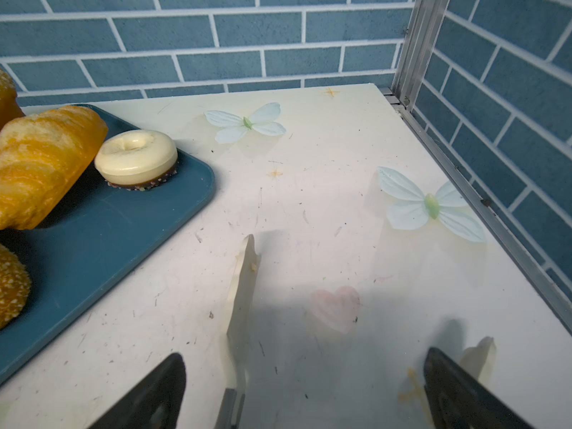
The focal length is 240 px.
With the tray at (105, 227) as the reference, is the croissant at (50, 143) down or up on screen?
up
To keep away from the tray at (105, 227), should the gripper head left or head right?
right
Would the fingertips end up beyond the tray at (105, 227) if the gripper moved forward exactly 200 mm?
yes
